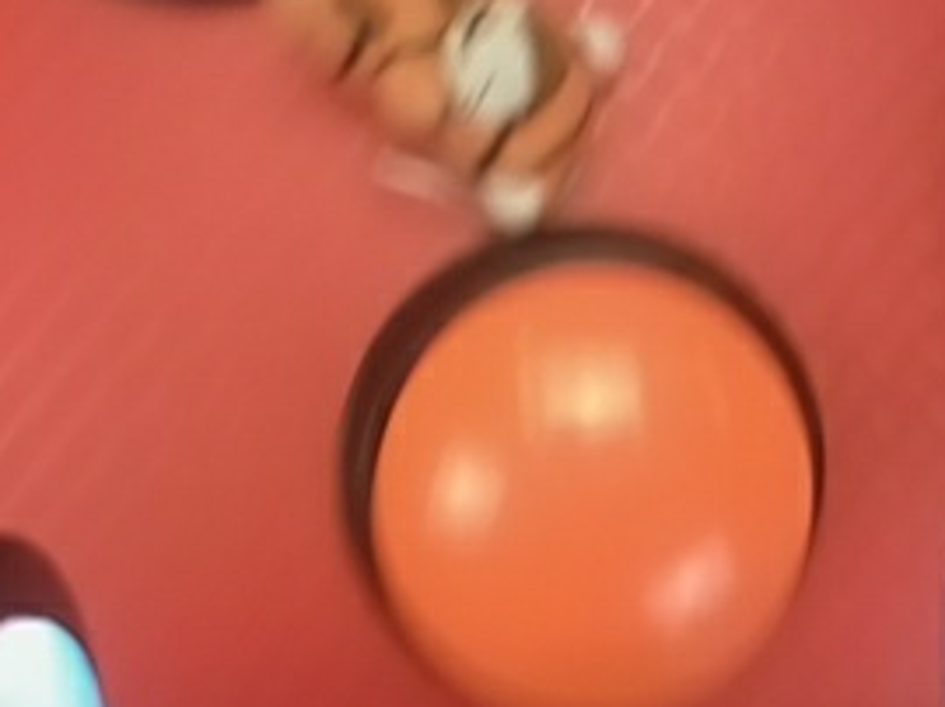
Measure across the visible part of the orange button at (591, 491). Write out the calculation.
Actual size ~ 7.0 cm
Edges: (372, 491), (813, 491)
Size in pixels = 813 - 372 = 441 px
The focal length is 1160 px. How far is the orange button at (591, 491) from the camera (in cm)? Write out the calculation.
Depth = focal length * actual size / size in pixels = 1160 * 7.0 / 441 = 18.4 cm
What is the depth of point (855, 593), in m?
0.22
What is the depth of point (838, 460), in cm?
21.7
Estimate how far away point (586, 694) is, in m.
0.18
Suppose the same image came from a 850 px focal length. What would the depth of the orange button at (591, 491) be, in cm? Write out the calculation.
Depth = focal length * actual size / size in pixels = 850 * 7.0 / 441 = 13.5 cm
